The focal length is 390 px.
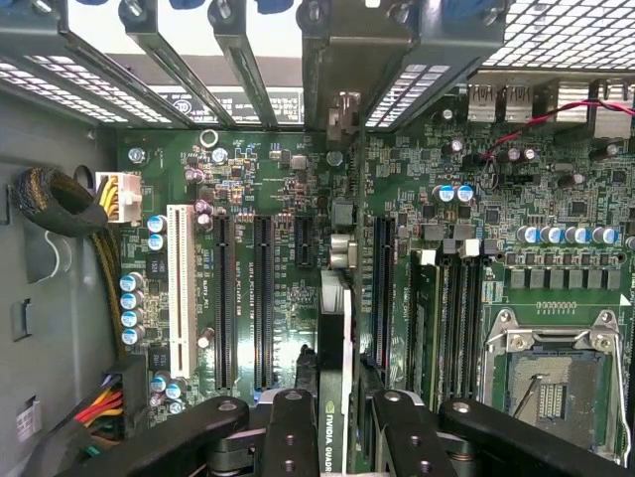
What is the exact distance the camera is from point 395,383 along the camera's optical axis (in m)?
0.21

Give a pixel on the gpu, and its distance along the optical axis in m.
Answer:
[336, 348], 0.131 m

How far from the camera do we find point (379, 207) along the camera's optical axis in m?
0.20

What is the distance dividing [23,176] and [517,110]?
0.684 ft

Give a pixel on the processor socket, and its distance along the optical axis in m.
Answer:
[556, 383], 0.211 m

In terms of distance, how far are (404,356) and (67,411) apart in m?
0.16

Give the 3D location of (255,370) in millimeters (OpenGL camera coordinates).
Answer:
(-32, -67, -206)

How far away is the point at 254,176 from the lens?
199 millimetres

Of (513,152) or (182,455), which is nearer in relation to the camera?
(182,455)

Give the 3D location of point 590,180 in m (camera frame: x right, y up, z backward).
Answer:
(0.144, 0.033, -0.203)

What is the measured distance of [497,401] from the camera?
8.31 inches

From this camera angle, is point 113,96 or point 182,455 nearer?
point 182,455

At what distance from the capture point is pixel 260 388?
0.675 ft

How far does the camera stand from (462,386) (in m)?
0.21

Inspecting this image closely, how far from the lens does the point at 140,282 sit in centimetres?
19.9

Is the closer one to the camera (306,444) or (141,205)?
(306,444)

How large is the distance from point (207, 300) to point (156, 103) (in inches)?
3.87

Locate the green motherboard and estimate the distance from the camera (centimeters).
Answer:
[298, 179], 20.0 centimeters

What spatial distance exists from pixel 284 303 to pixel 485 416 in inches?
4.92

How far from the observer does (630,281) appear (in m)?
0.21
